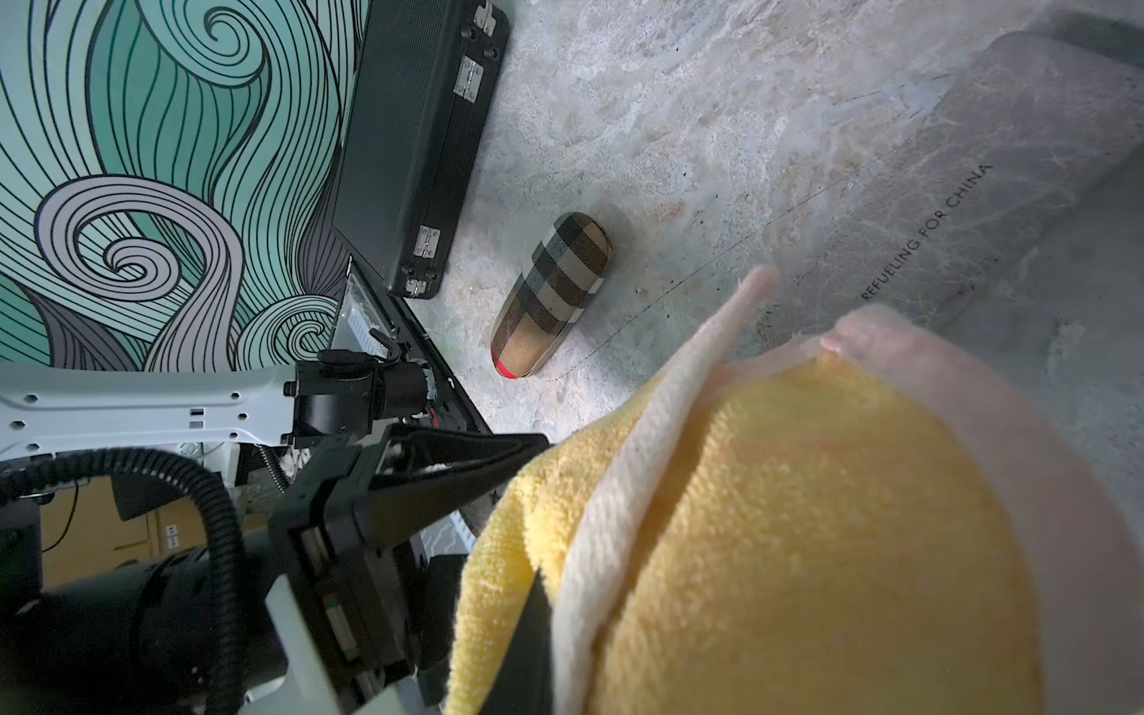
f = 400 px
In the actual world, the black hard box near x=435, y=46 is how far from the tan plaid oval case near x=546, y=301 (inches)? About 11.0 in, straight-line.
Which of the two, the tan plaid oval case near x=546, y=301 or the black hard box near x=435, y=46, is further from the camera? Probably the black hard box.
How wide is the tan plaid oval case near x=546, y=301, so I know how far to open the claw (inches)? My estimate is 2.5 in.
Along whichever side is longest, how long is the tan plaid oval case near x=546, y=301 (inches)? close to 6.3 in
